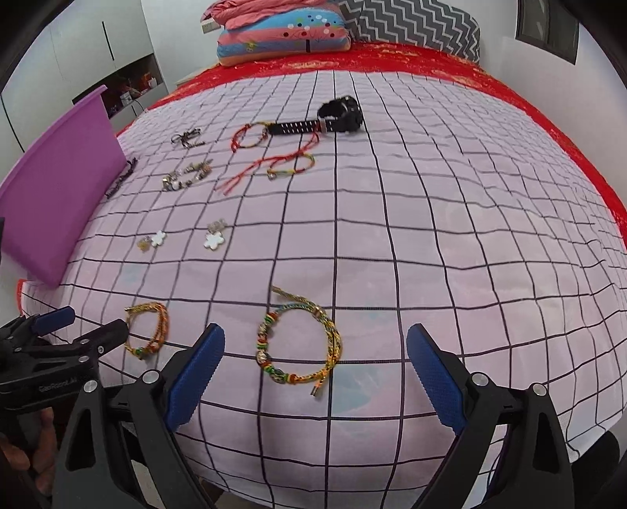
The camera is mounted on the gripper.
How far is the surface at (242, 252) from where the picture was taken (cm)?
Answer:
20.0 cm
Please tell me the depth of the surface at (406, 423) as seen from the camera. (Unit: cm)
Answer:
12.5 cm
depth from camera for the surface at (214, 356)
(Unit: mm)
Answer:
100 mm
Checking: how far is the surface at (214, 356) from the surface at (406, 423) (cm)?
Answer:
12.5 cm
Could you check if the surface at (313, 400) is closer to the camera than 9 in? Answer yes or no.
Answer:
yes
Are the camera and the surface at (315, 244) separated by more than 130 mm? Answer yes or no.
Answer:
yes
